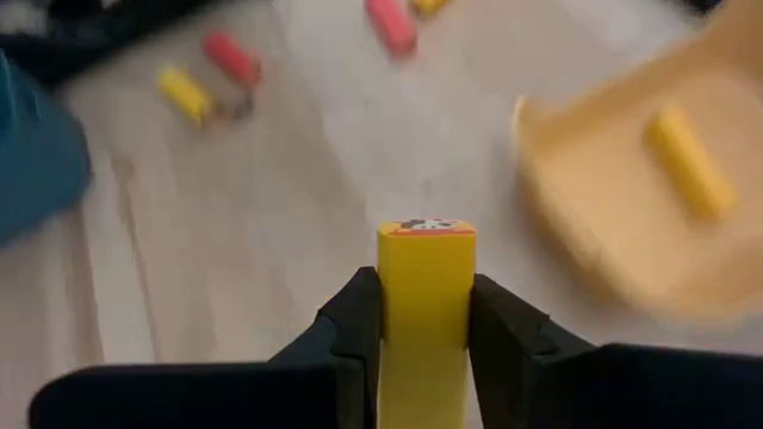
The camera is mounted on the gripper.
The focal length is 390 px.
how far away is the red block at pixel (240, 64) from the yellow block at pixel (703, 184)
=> 383 millimeters
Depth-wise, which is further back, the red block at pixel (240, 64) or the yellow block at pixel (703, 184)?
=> the red block
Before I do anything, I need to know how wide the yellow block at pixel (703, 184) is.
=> 28 millimeters
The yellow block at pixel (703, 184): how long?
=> 76 millimeters
